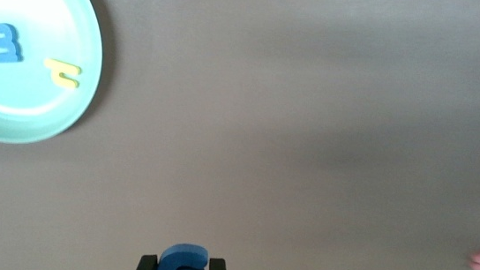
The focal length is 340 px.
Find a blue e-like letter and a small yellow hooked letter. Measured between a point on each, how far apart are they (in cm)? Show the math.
Blue e-like letter: at (3, 42), depth ≈ 32.8 cm
Small yellow hooked letter: at (63, 72), depth ≈ 34.2 cm
Gap across the image ≈ 5.8 cm
Depth gap = 34.2 - 32.8 = 1.4 cm
Straight-line distance = √(gap across the image² + depth gap²) = √(5.8² + 1.4²) = 6.0 cm
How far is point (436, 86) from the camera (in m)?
0.353
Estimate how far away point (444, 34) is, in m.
0.332
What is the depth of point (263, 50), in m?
0.340
